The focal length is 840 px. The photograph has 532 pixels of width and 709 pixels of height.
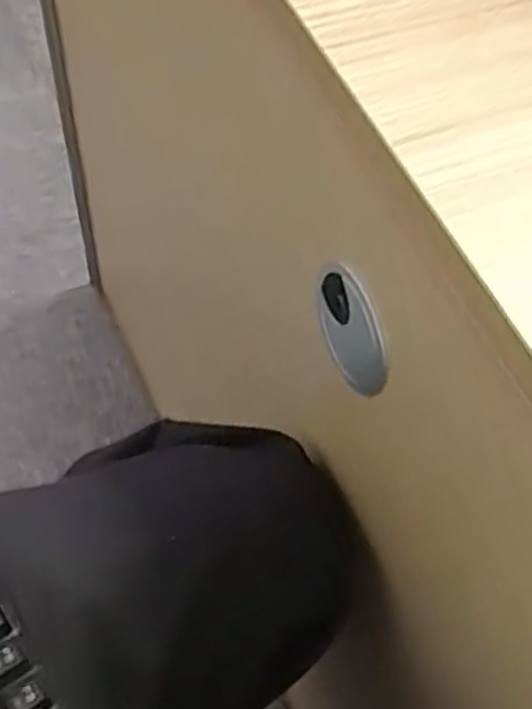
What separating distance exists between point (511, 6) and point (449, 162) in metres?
0.094

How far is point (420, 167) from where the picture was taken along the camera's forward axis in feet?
0.970

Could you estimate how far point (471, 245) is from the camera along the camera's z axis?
0.276 metres

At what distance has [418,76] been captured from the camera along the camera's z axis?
321 millimetres

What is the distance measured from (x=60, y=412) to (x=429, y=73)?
851mm

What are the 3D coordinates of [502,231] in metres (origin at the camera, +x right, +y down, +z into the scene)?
(0.077, -0.039, 0.280)

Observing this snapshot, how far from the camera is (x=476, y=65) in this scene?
0.324 metres

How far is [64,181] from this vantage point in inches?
50.19

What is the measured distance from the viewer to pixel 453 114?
31.1 centimetres

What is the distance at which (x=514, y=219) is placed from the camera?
0.932 feet

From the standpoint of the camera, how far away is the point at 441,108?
0.312 meters

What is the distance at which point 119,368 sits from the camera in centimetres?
110.7

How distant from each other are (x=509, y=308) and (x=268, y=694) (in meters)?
0.310

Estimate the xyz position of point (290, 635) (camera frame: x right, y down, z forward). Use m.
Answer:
(0.014, 0.153, 0.445)

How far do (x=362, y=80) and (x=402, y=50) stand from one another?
0.023 meters

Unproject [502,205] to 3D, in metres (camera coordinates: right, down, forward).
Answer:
(0.079, -0.049, 0.287)
